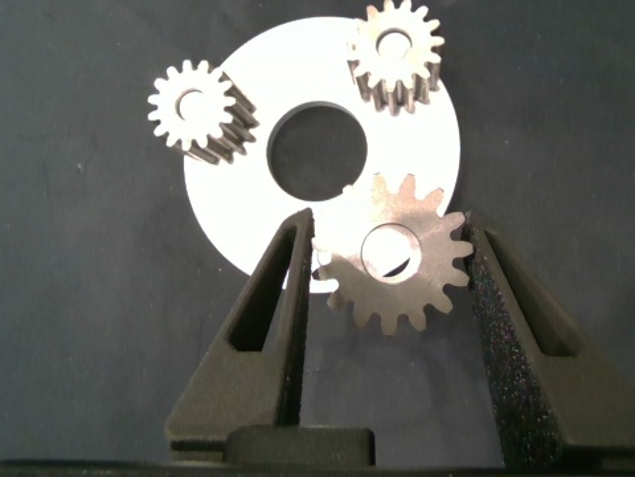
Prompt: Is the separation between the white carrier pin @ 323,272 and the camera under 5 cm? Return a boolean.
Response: false

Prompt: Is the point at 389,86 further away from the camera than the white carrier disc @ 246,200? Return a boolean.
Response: false

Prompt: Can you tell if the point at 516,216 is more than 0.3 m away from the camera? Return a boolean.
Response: false

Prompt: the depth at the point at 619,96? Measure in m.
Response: 0.199 m

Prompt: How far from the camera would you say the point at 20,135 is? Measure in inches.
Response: 10.2 in

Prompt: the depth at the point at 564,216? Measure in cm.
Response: 19.9 cm

